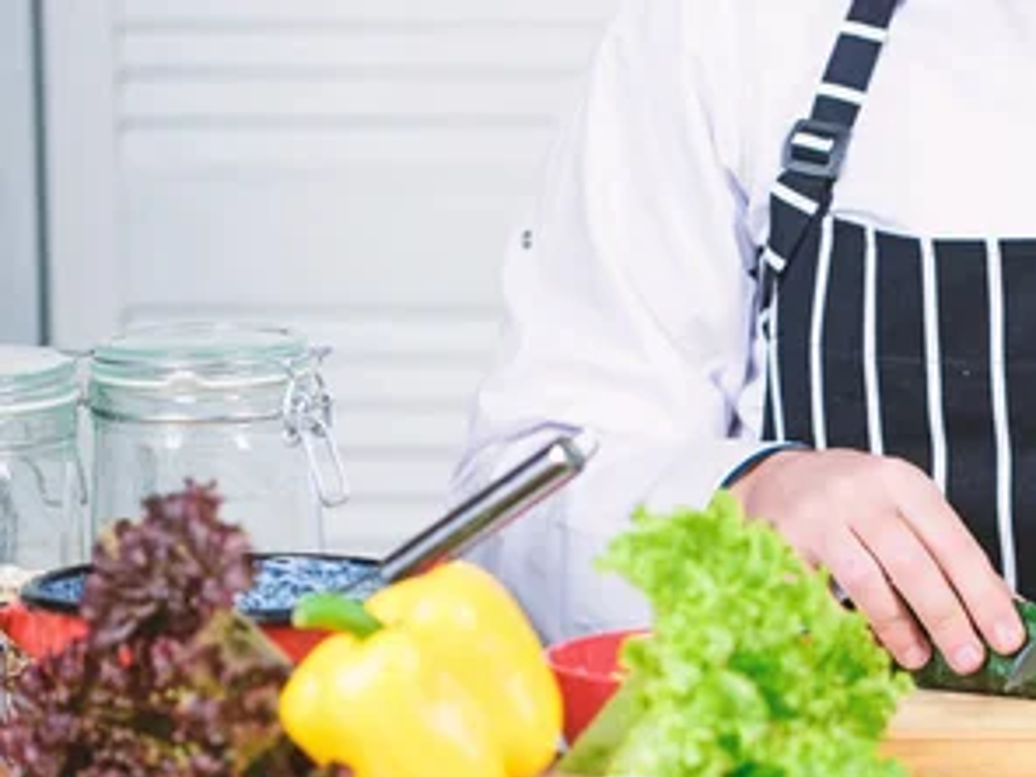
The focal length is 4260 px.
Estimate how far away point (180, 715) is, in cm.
155.3
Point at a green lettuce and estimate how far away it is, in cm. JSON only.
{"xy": [764, 712], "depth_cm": 157.3}
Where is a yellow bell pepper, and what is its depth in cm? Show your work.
Location: (425, 694)
Endpoints: (302, 663), (558, 729)
Size in the image = sqrt((558 - 302)**2 + (729 - 663)**2) = 264 px
Actual size ~ 9.7 cm
Distance = focal length * actual size / size in the image = 4260 * 9.7 / 264 = 156.5 cm
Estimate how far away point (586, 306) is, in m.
2.37
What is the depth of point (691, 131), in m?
2.39
